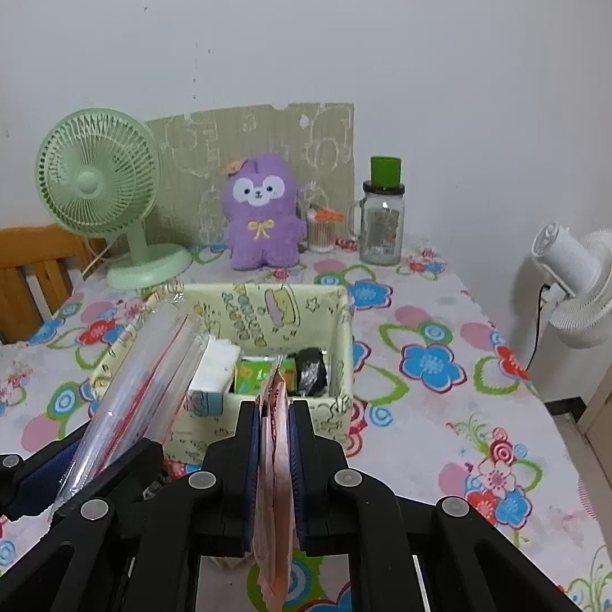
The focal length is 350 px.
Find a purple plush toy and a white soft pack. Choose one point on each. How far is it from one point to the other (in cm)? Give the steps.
Purple plush toy: at (260, 215), depth ≈ 55.9 cm
White soft pack: at (215, 366), depth ≈ 30.2 cm
Difference across the image ≈ 22.1 cm
Depth difference = 55.9 - 30.2 = 25.7 cm
Distance = sqrt(difference across the image^2 + depth difference^2) = sqrt(22.1^2 + 25.7^2) = 33.9 cm
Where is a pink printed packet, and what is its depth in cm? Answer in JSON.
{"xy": [274, 479], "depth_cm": 10.1}
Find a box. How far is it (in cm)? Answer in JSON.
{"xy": [342, 333], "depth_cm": 26.6}
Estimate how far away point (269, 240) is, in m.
0.56
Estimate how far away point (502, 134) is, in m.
0.53
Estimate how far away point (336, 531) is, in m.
0.07
